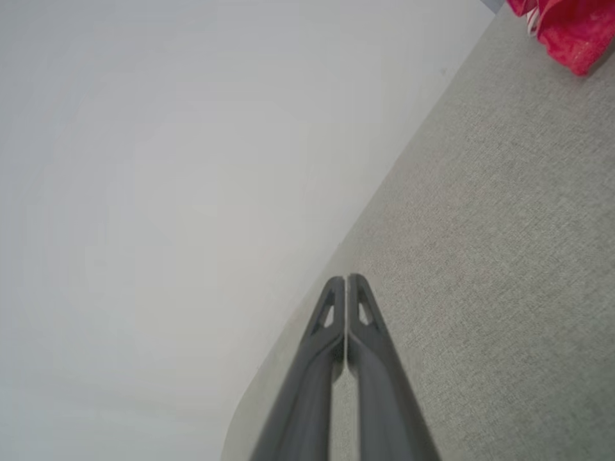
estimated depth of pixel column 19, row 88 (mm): 477
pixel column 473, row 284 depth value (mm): 191
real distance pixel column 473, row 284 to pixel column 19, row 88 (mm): 637
